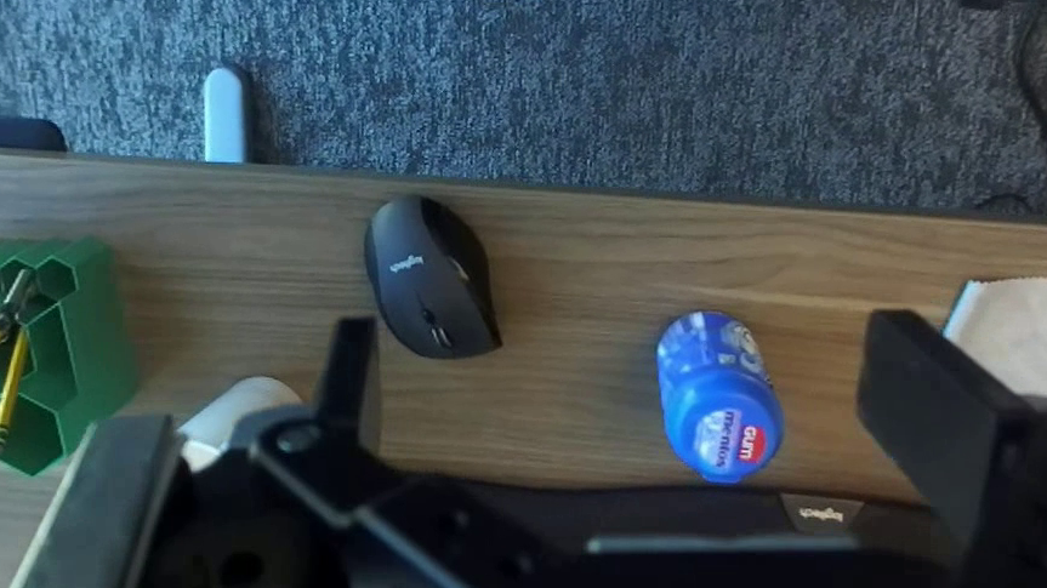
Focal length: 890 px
For the blue gum bottle @ x=718, y=400, the width is 54 millimetres.
